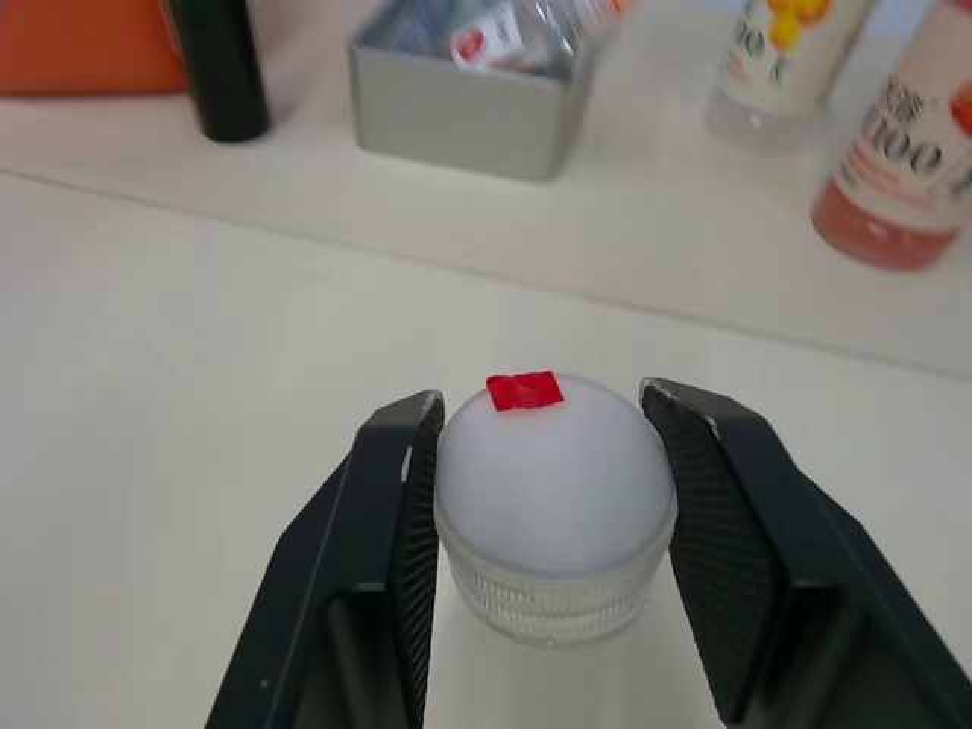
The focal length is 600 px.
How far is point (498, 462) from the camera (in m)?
0.083
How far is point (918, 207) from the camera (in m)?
0.251
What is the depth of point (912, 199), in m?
0.251
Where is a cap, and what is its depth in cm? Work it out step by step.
Pixel: (555, 495)
Edge pixels: (439, 533), (674, 491)
Span in the image = sqrt((674 - 439)^2 + (533 - 491)^2) = 239 px
Actual span: about 3.3 cm
Depth = focal length * actual span / span in the image = 600 * 3.3 / 239 = 8.3 cm
